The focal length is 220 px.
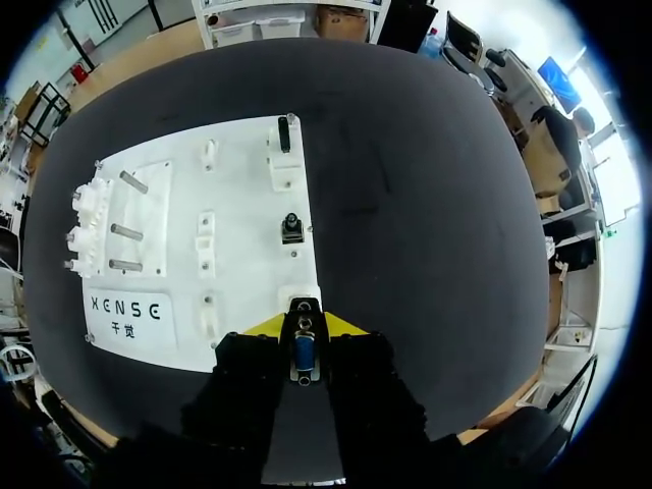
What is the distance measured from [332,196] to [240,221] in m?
0.09

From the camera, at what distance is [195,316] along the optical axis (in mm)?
161

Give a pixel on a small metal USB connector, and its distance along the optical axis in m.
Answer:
(303, 350), 0.089 m

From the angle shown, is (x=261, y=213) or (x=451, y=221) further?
(x=451, y=221)

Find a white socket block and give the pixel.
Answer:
(287, 293)

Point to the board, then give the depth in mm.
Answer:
(245, 214), 183 mm

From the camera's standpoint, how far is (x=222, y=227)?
17.9 cm

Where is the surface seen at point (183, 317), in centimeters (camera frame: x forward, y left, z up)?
(16.0, 11.7, -7.2)

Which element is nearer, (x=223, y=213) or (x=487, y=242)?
(x=223, y=213)

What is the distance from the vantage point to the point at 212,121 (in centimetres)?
20.7

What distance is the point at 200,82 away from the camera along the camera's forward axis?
0.720ft

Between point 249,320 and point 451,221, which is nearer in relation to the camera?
point 249,320

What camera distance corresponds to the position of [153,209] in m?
0.17

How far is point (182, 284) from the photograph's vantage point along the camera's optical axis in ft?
0.54

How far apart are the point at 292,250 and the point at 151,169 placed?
17.9cm

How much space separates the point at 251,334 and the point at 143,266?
0.509 feet

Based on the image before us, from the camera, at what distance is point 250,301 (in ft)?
0.56

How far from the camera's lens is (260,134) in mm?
199

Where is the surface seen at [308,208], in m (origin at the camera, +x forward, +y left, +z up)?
(0.189, 0.005, 0.026)

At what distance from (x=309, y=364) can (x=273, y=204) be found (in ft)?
0.45
